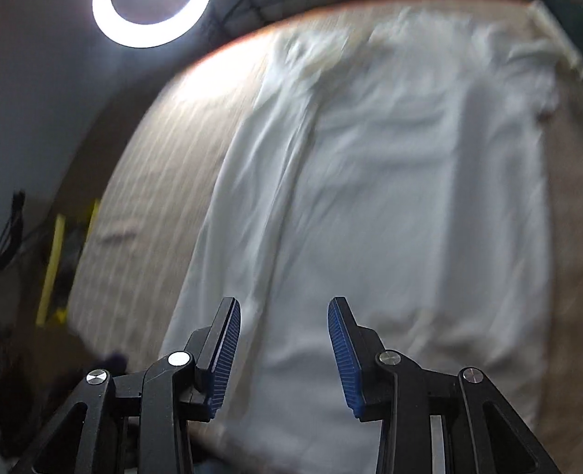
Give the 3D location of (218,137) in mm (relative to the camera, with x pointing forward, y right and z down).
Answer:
(346, -94, -130)

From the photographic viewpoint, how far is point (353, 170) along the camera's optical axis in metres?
0.225

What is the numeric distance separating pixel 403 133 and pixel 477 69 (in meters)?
0.120

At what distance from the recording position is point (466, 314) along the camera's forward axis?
0.146 metres

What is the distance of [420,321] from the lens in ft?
0.523

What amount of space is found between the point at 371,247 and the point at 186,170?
26.9 cm

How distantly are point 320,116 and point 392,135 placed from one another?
3.19 inches

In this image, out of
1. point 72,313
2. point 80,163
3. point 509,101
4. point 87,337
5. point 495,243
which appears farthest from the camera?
point 80,163

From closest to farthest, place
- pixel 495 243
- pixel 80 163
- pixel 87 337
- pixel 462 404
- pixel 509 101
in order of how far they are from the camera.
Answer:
pixel 462 404
pixel 495 243
pixel 509 101
pixel 87 337
pixel 80 163

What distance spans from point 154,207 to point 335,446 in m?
0.351

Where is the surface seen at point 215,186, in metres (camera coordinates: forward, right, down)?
(0.292, -0.081, -0.053)

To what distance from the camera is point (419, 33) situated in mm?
256

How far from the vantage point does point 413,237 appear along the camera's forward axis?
0.183m

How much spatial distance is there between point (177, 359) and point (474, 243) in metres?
0.179

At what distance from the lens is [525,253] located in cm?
14.2

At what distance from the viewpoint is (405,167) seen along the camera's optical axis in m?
0.204

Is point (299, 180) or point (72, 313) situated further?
point (72, 313)

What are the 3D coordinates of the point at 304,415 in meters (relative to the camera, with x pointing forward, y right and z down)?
(0.170, 0.009, 0.124)

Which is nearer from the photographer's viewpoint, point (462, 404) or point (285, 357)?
point (462, 404)

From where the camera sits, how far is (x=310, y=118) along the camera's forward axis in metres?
0.268

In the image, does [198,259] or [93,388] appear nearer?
[93,388]

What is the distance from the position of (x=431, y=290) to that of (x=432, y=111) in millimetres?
154

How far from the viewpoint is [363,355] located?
0.263ft
